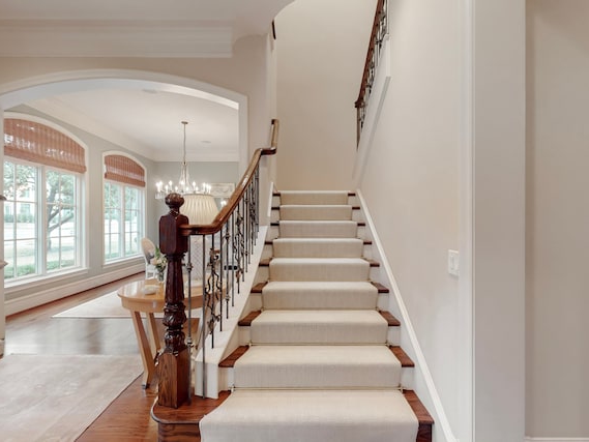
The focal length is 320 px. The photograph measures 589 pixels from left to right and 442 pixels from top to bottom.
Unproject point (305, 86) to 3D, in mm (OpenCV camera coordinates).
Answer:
(172, -2034, 4864)

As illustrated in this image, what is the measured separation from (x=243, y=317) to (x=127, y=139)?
20.1 ft

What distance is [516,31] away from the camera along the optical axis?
55.4 inches

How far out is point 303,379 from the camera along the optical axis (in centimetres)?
195

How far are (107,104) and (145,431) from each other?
4.85 metres

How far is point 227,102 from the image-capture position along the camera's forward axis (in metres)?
3.23

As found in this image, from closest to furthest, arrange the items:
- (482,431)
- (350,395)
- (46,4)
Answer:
(482,431)
(350,395)
(46,4)

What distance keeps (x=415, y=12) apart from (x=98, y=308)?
509 centimetres

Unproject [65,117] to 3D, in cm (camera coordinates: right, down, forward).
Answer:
(-371, -168, 522)

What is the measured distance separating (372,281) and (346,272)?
233mm

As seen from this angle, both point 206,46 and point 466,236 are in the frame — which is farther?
point 206,46

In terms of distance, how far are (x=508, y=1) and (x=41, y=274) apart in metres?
6.28

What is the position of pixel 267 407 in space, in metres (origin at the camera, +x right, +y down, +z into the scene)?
(-0.15, 1.01, 1.75)

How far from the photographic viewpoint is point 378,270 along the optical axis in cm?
276

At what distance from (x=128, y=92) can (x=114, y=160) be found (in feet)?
8.22

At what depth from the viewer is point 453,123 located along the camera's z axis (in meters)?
1.56

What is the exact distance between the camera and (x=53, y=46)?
120 inches

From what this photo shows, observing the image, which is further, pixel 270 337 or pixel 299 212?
pixel 299 212

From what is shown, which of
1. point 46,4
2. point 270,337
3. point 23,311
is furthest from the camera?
point 23,311

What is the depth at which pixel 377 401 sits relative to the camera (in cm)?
182

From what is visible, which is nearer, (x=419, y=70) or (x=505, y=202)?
(x=505, y=202)

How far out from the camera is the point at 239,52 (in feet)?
10.2

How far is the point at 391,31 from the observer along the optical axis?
2.67 metres
